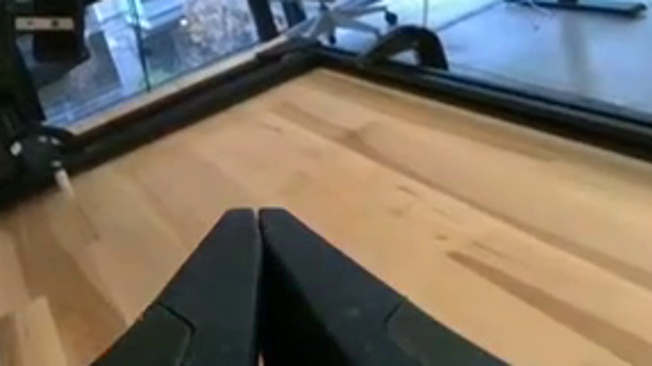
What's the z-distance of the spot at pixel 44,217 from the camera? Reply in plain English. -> In camera coordinates, the spot at pixel 44,217 has a depth of 0.67 meters.
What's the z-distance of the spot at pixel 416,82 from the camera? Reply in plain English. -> In camera coordinates, the spot at pixel 416,82 has a depth of 0.69 meters.
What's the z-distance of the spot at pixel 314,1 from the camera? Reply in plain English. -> In camera coordinates, the spot at pixel 314,1 has a depth of 3.59 meters.
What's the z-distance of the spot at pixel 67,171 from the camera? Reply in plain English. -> In camera coordinates, the spot at pixel 67,171 has a depth of 0.75 meters.
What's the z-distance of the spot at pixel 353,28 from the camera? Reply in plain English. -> In camera coordinates, the spot at pixel 353,28 has a depth of 3.67 meters.
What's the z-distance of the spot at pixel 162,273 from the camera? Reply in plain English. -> In camera coordinates, the spot at pixel 162,273 has a depth of 0.52 meters.
